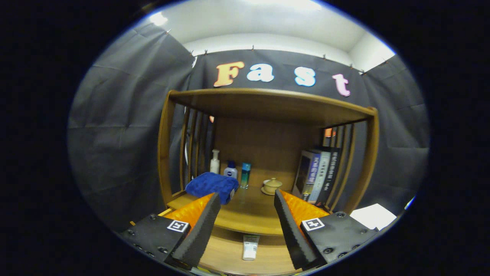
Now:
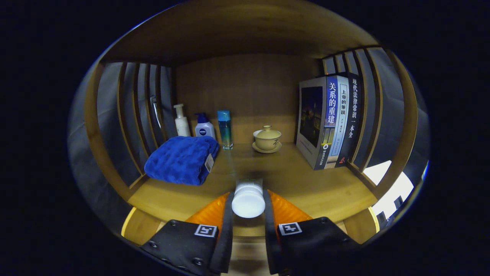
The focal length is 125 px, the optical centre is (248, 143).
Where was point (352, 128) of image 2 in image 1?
[327, 184]
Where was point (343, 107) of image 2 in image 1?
[321, 172]
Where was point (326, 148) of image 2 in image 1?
[307, 195]
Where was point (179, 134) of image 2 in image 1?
[211, 170]
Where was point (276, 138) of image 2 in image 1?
[278, 187]
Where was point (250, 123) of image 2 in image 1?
[263, 174]
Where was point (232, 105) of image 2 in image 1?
[253, 159]
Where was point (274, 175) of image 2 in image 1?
[270, 208]
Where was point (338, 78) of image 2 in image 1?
[322, 153]
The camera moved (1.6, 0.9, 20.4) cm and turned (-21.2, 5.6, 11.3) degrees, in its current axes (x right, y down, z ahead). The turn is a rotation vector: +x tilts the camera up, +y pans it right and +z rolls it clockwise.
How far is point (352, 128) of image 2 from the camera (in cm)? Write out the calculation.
In image 1: (327, 184)
Lens distortion: too large to triangulate
Estimated depth: about 22.2 cm
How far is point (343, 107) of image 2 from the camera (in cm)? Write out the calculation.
In image 1: (321, 172)
Lens distortion: too large to triangulate
Estimated depth: about 20.6 cm
